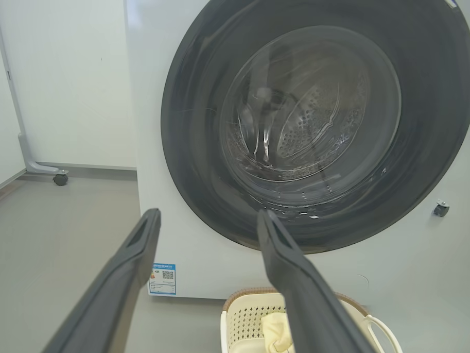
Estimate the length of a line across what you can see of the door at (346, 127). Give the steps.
Actual size ≈ 47.3 cm
Edges: (161, 127), (467, 127)
Size in the image = 467 - 161 = 306 px
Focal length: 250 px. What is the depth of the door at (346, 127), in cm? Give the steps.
Distance = focal length × actual size / size in the image = 250 × 47.3 / 306 = 38.6 cm
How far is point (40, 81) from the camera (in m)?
1.019
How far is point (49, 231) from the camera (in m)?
0.868
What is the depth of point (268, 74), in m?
0.414
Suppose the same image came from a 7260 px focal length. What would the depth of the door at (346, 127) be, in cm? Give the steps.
Distance = focal length × actual size / size in the image = 7260 × 47.3 / 306 = 1122.2 cm
